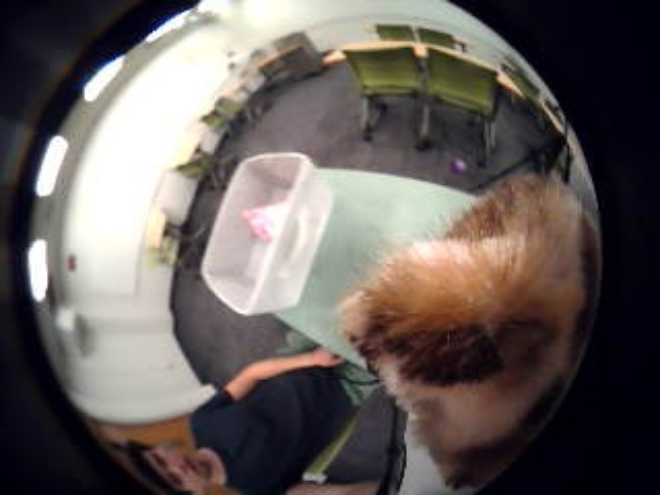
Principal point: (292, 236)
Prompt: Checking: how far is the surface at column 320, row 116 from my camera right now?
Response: 58.3 in

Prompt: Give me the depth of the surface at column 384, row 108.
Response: 43.2 in

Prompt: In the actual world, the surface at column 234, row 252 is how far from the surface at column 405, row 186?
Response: 19.6 in

